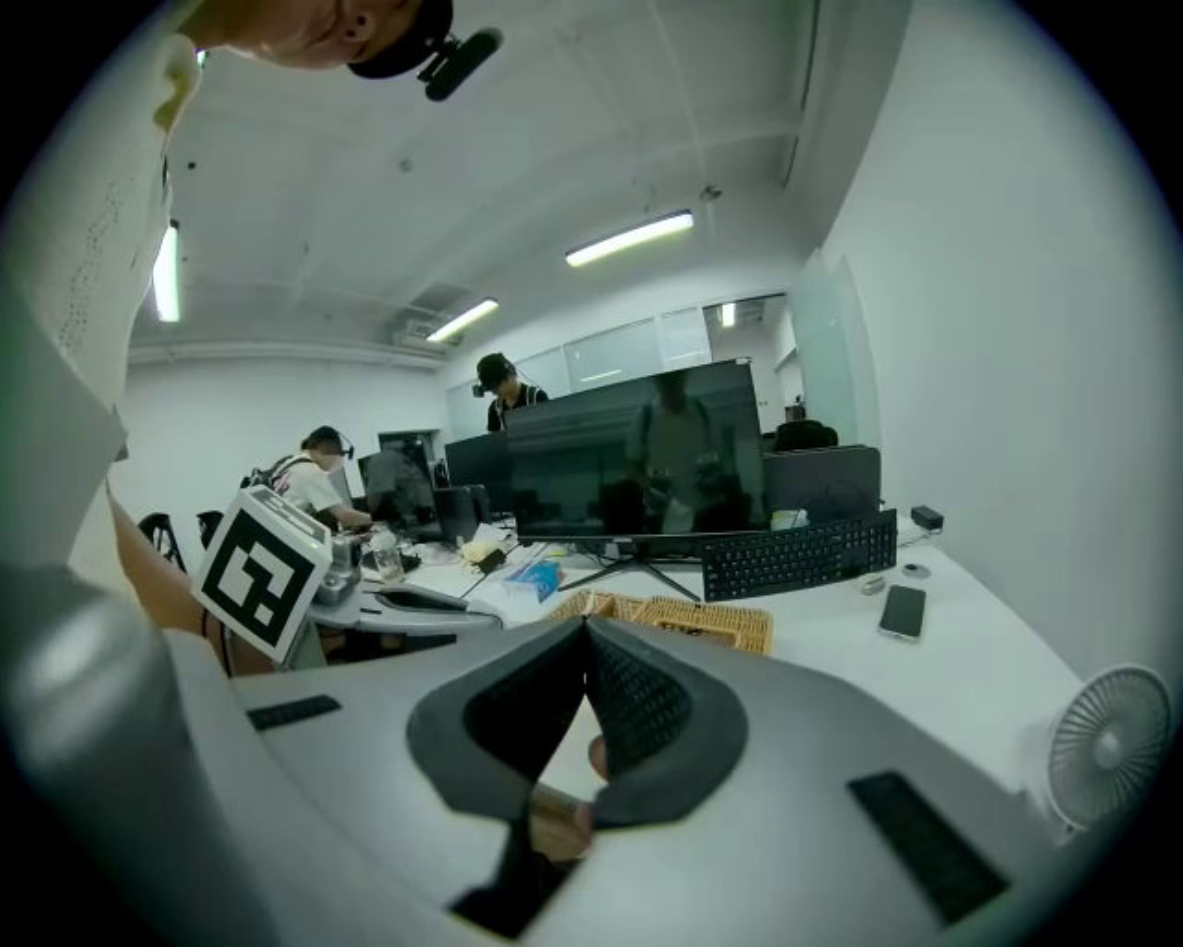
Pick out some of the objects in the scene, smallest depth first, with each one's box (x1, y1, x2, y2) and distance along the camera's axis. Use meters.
1. wicker basket: [632, 597, 773, 655], 0.290 m
2. wicker basket: [547, 590, 647, 621], 0.468 m
3. black keyboard: [701, 510, 896, 601], 0.486 m
4. black computer monitor: [765, 446, 882, 525], 0.502 m
5. black computer monitor: [506, 361, 769, 549], 0.571 m
6. glass jar: [370, 527, 405, 583], 0.770 m
7. black computer monitor: [359, 449, 436, 523], 1.046 m
8. black computer monitor: [434, 486, 481, 546], 1.051 m
9. black computer monitor: [445, 431, 512, 514], 1.282 m
10. black office chair: [774, 420, 839, 453], 1.396 m

